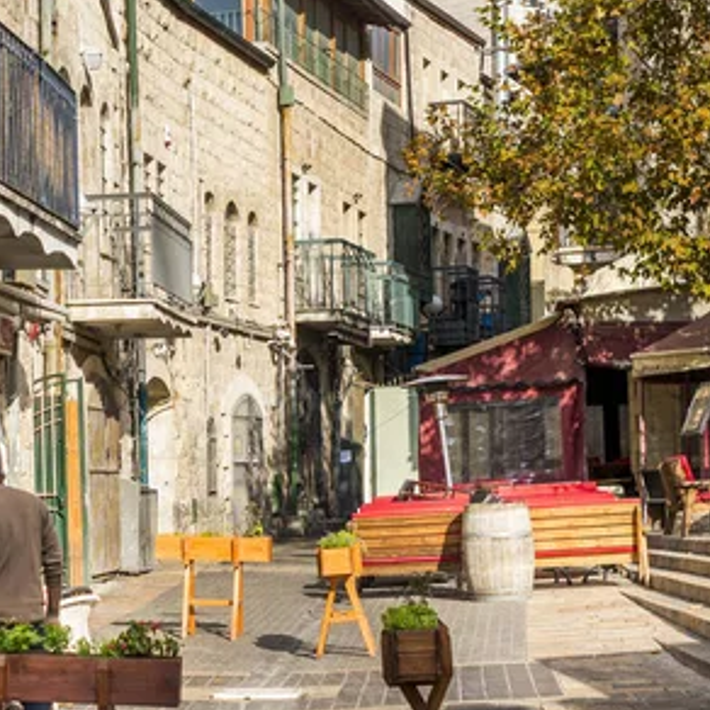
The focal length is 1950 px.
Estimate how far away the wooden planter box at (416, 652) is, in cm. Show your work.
Endpoints: (380, 656), (452, 656)
Actual size ≈ 30.9 cm
Apparent size = 452 - 380 = 72 px
Depth = focal length · actual size / apparent size = 1950 · 30.9 / 72 = 836.9 cm
